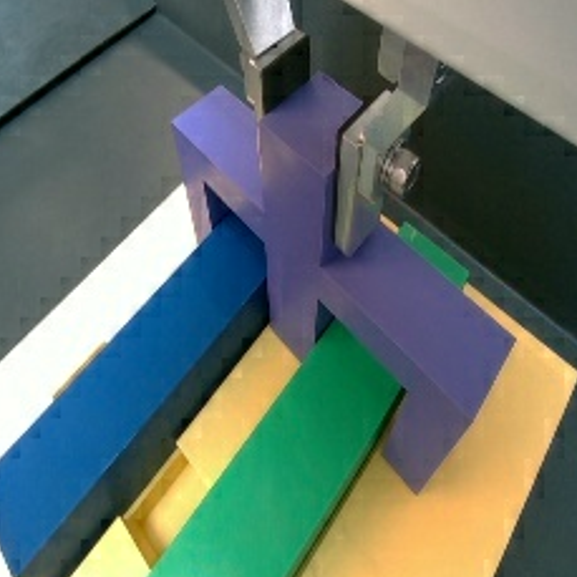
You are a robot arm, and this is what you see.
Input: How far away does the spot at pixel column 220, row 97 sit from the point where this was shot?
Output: Close to 188 mm.
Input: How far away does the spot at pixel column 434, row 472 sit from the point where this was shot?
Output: Close to 160 mm.
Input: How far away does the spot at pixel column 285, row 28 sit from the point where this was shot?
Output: Close to 133 mm.
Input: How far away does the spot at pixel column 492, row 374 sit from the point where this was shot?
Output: Close to 131 mm.
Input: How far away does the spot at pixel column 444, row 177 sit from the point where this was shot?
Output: Close to 272 mm.
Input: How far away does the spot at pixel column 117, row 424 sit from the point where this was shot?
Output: Close to 166 mm.
